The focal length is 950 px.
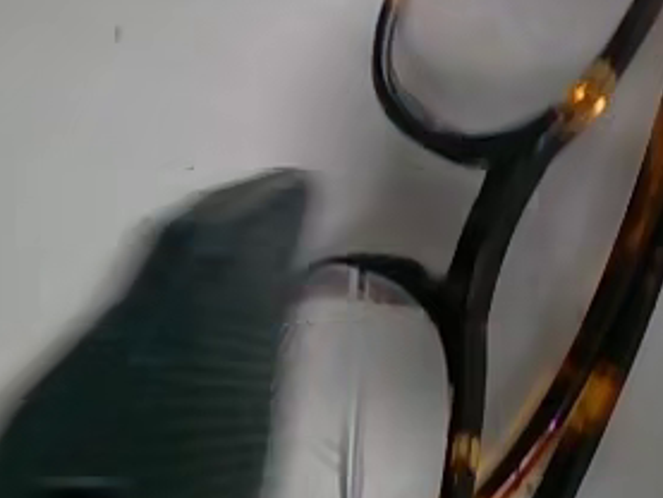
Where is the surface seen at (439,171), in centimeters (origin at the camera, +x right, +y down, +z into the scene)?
(1.5, -1.1, 13.2)

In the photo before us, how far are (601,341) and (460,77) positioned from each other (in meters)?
0.043

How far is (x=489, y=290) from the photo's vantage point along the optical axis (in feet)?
0.388

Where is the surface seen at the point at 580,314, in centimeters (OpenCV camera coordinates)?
(3.2, 0.9, 11.9)

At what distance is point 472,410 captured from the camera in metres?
0.117

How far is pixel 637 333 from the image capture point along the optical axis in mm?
113

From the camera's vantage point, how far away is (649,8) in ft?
0.374

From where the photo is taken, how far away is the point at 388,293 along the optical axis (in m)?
0.131

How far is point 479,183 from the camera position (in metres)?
0.129

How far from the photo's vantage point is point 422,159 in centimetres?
13.3

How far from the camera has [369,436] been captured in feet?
0.430

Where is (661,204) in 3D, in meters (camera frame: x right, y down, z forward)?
(0.041, -0.005, 0.113)

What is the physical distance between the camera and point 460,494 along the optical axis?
11.7 cm

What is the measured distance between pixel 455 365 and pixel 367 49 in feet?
0.165
